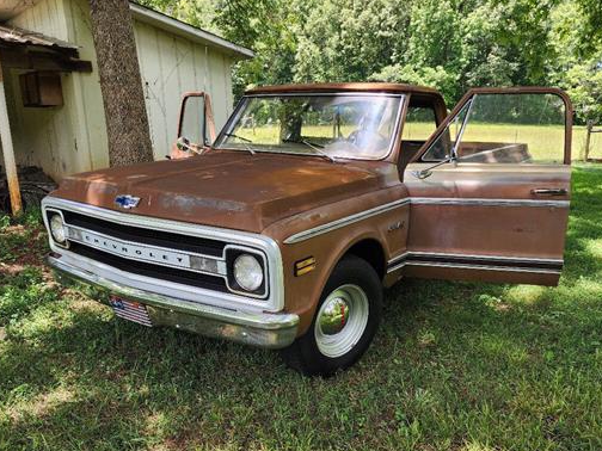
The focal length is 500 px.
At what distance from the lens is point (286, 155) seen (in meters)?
3.93

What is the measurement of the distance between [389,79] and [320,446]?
113ft

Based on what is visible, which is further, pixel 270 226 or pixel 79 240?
pixel 79 240

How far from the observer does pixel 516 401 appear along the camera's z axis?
291cm

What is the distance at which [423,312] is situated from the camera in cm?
422

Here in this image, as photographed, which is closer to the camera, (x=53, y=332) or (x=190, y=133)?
(x=53, y=332)

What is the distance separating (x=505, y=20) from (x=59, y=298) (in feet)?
30.3

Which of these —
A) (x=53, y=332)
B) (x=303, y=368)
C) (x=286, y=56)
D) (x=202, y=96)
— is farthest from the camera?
(x=286, y=56)

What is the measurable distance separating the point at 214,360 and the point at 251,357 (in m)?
0.25

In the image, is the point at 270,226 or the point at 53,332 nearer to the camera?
the point at 270,226

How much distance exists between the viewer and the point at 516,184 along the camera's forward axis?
3441mm

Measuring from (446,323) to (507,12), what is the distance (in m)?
8.30

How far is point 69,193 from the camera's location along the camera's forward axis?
3340mm

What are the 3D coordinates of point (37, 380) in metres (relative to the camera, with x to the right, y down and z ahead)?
(-1.71, 1.01, 3.23)

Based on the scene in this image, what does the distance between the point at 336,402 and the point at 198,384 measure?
0.90m

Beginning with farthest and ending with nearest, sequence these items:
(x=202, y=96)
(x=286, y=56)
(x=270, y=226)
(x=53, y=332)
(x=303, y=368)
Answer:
(x=286, y=56), (x=202, y=96), (x=53, y=332), (x=303, y=368), (x=270, y=226)

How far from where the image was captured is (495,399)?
2.96 metres

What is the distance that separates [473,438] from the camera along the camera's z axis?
2604 millimetres

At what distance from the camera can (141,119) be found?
19.8 feet

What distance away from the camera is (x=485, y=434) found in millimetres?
2617

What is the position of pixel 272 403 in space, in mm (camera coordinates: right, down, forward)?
(-167, 1067, 2926)

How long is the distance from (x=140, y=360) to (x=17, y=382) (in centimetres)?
76

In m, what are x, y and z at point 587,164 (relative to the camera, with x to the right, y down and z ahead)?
(8.23, -1.76, 14.24)
